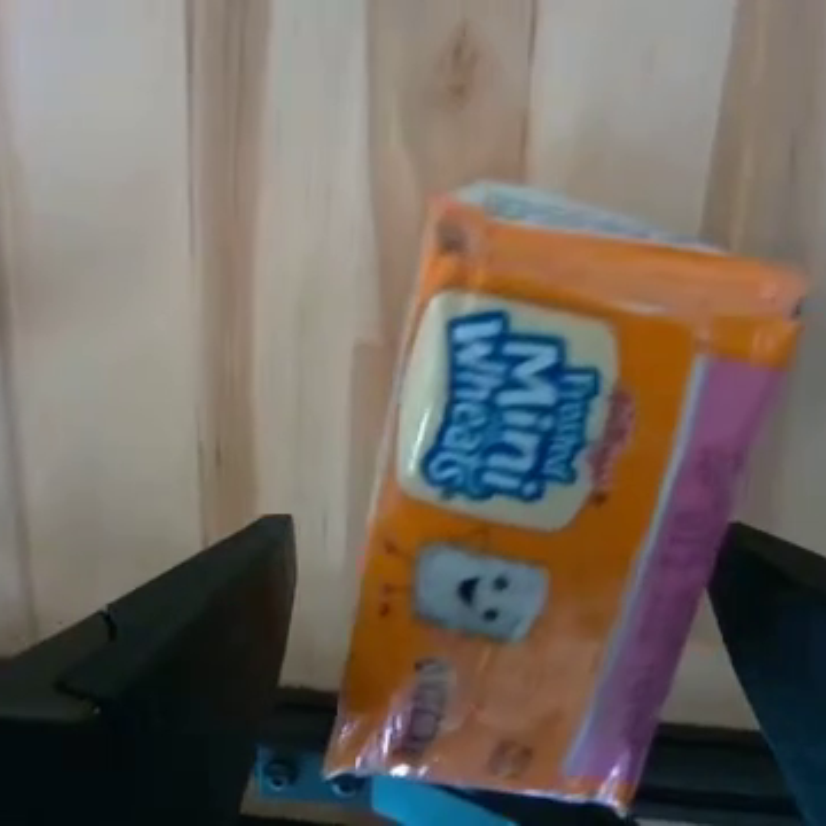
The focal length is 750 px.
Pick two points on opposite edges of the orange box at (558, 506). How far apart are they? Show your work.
Real size ≈ 3.8 cm
Edge pixels: (383, 471), (720, 540)
Size in pixels = √((720 − 383)² + (540 − 471)²) = 344 px
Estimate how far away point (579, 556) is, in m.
0.08
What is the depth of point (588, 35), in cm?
18.1
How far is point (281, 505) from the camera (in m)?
0.22
